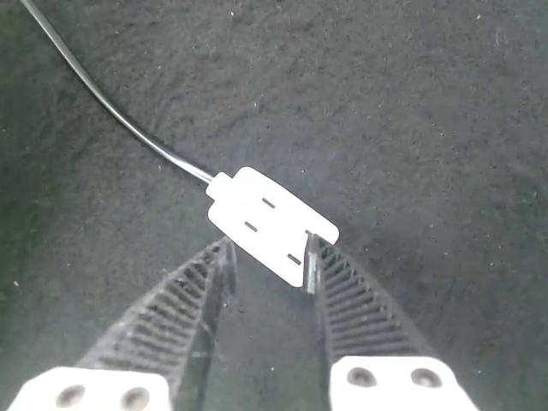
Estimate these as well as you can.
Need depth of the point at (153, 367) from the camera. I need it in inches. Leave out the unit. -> 3.2
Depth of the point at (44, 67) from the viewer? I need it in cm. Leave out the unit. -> 18.2
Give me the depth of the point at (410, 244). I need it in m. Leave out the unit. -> 0.175
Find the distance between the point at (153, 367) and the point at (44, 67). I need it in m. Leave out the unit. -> 0.161
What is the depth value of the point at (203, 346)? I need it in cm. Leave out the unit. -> 9.5
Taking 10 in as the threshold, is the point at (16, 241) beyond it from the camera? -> no
